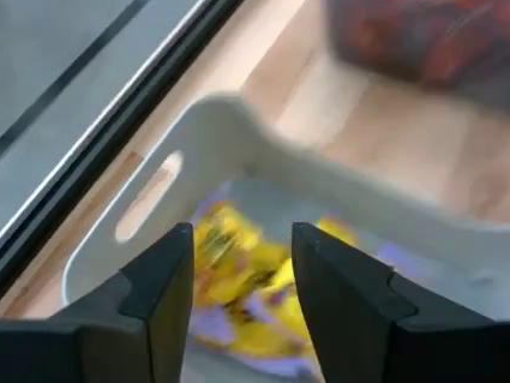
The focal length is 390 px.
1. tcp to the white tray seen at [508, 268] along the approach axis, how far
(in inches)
2.1
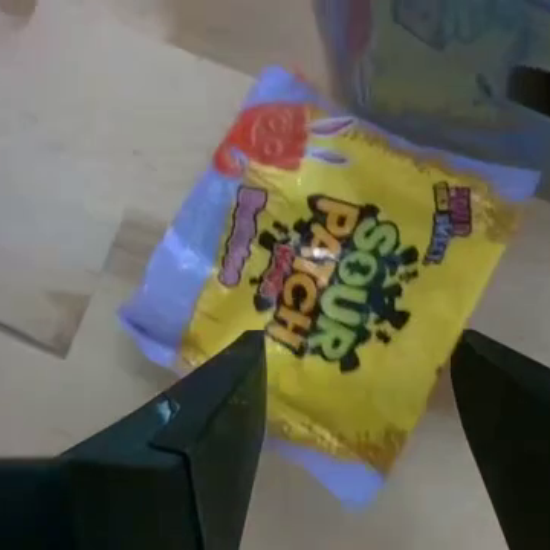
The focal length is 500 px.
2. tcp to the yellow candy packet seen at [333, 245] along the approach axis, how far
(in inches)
0.7
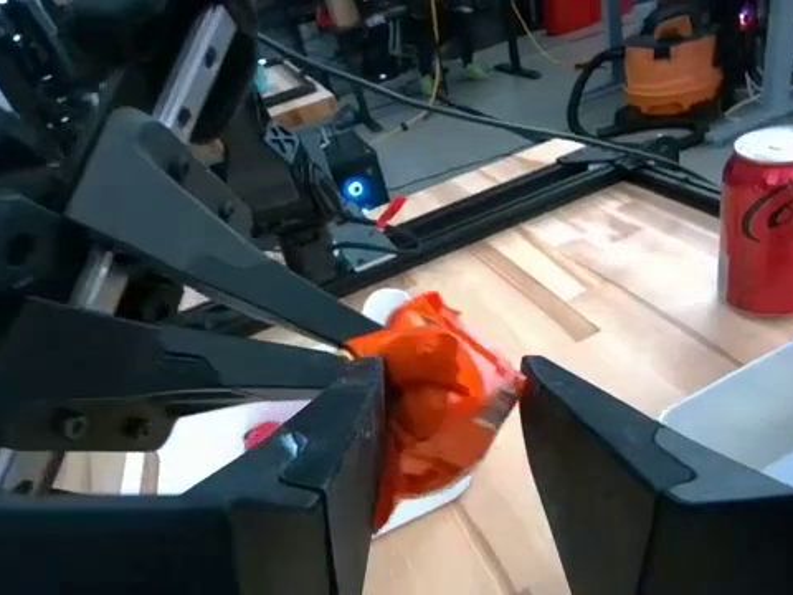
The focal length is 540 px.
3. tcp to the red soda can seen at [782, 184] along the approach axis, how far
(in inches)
9.2
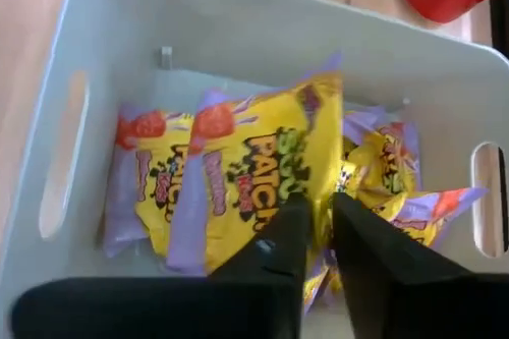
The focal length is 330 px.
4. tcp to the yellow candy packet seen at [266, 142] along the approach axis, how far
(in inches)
0.8
